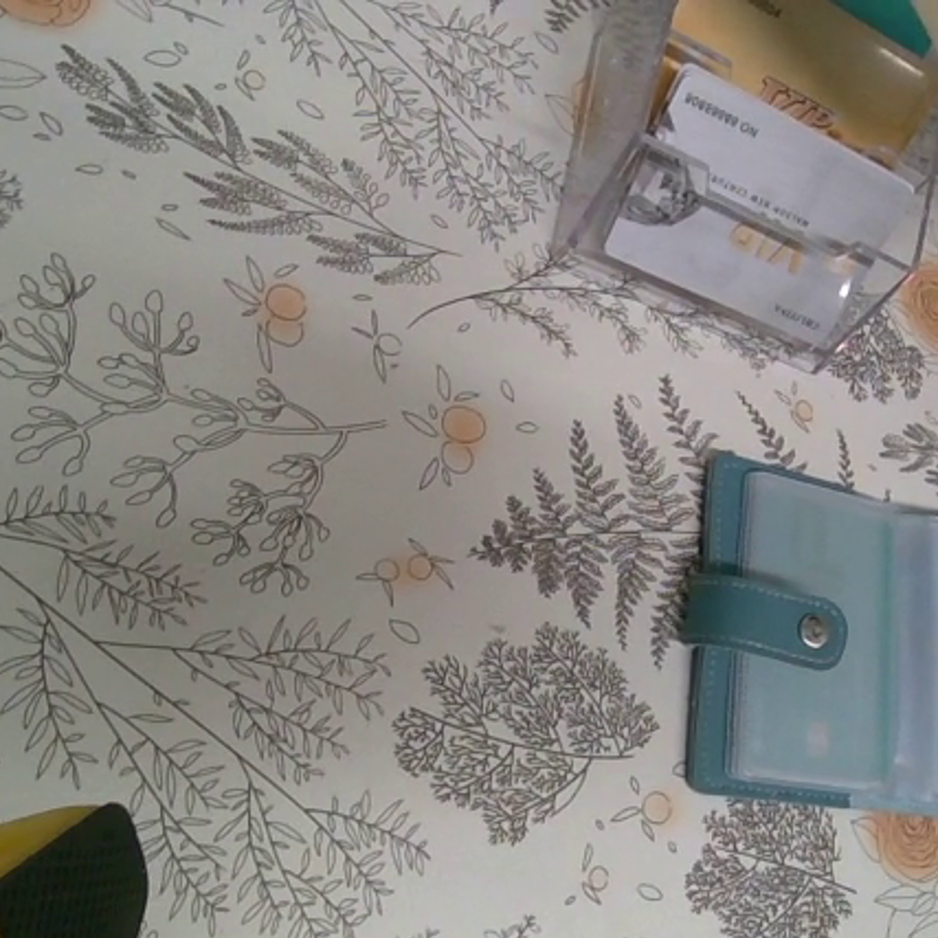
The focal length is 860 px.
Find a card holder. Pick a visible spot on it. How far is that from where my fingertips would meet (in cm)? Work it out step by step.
Where the fingertips would meet: at (555, 841), depth: about 9.4 cm
Card holder: at (886, 664), depth: about 27.4 cm
Ahead = object depth - fingertip depth = 27.4 - 9.4 = 18.0 cm
Right of the fingertips: about 11.0 cm
Down from the fingertips: about 0.9 cm
Distance = sqrt(ahead^2 + right^2 + down^2) = sqrt(18.0^2 + 11.0^2 + 0.9^2) = 21.1 cm
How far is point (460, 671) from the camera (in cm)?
22.8
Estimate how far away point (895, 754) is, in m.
0.27
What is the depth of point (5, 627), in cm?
18.8
